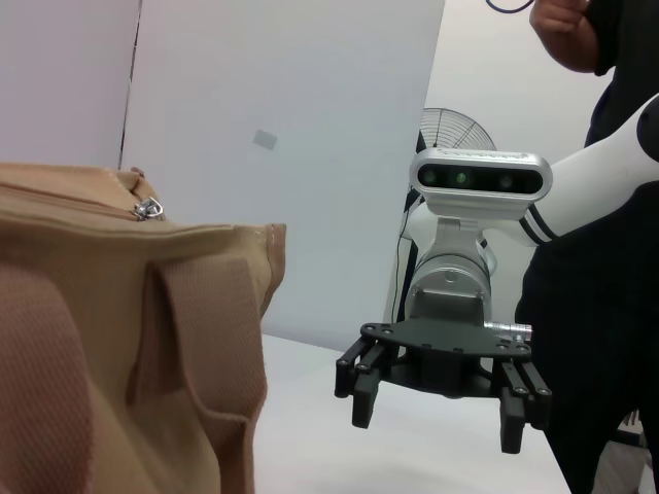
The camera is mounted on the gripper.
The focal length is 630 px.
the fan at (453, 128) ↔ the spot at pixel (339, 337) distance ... 139.1cm
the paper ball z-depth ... paper ball not found
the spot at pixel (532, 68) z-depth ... 215.8cm
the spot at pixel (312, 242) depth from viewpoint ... 95.6cm
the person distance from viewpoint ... 101.2cm
